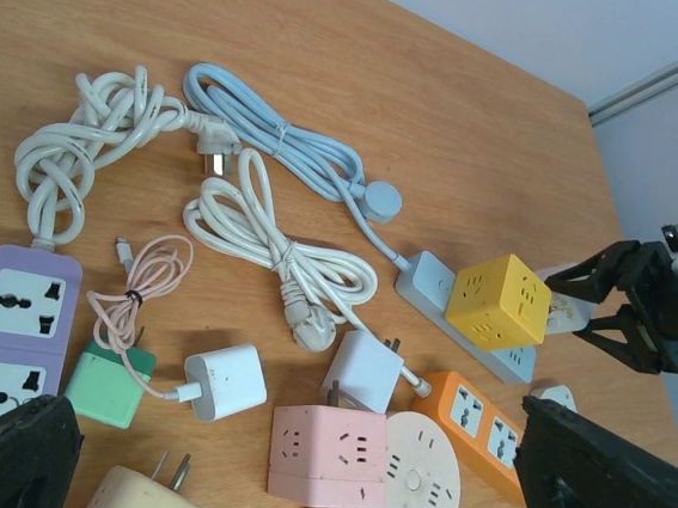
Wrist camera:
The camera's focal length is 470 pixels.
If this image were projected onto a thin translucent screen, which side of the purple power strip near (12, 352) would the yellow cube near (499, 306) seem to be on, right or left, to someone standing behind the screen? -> left
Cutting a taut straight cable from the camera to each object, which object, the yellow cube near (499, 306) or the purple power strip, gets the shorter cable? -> the purple power strip
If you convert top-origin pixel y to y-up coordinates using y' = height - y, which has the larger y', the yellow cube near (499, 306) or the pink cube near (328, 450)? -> the yellow cube
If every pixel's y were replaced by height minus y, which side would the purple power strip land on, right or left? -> left
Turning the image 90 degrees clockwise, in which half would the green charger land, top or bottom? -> top
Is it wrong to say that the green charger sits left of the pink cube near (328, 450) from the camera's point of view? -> no
